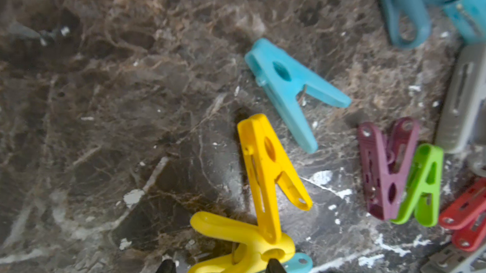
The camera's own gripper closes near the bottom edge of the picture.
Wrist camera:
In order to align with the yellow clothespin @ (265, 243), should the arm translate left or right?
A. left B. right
B
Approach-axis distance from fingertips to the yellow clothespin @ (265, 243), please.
1.1 centimeters
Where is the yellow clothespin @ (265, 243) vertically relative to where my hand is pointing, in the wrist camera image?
0.4 centimeters up
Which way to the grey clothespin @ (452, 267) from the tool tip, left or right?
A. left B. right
B
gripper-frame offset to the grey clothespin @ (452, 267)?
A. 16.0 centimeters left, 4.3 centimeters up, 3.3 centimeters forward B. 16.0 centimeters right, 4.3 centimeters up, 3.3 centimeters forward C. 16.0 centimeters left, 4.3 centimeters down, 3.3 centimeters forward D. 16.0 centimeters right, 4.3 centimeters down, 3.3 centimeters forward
D
